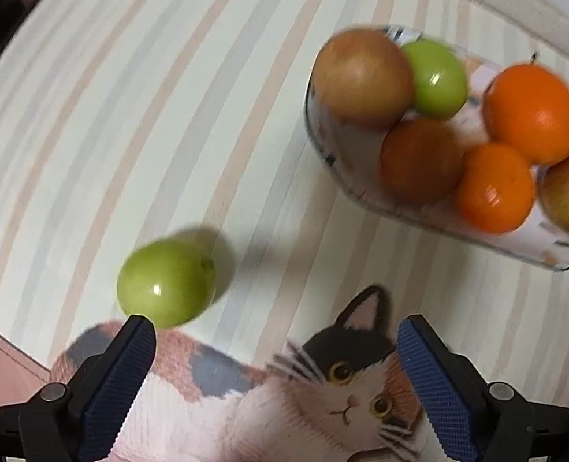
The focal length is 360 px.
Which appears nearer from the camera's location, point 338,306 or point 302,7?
point 338,306

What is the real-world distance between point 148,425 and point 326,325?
0.466ft

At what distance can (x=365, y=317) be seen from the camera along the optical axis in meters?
0.225

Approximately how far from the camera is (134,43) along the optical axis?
257 mm

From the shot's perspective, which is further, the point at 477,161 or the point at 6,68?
the point at 6,68

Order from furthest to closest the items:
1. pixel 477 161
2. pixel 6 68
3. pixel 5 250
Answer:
pixel 6 68 > pixel 5 250 > pixel 477 161

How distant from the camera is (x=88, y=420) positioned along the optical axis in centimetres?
6.3

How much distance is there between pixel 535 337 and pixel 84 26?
489 mm

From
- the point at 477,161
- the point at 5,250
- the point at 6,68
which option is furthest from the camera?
the point at 6,68

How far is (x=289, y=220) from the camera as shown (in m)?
0.235

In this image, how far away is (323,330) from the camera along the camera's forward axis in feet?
0.730

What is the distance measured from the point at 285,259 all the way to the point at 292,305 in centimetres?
3.1

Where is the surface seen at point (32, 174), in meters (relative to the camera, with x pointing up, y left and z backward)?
(0.045, 0.205, -0.233)

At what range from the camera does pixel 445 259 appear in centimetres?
23.4

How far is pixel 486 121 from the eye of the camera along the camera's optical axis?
0.245 metres

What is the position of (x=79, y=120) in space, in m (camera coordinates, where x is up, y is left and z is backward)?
(0.088, 0.166, -0.242)

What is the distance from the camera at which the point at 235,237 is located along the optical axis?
23.1 cm

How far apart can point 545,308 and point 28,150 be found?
1.484 feet

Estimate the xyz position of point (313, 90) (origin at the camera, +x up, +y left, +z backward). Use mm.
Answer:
(92, -19, -218)

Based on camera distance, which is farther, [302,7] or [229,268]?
[302,7]

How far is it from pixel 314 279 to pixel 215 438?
0.420 ft

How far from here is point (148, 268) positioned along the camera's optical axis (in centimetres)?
17.7

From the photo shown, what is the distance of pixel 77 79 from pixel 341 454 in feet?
1.186
